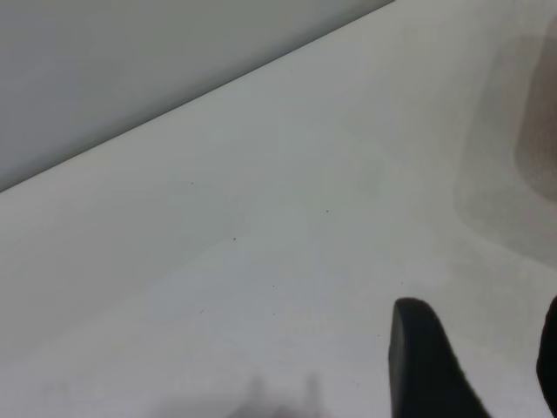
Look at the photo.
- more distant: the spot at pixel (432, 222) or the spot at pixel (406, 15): the spot at pixel (406, 15)
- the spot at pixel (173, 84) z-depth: 0.48 m
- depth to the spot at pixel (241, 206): 0.43 m
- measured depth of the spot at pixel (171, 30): 0.43 m
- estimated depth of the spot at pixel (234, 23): 0.46 m
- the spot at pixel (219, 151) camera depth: 0.45 m
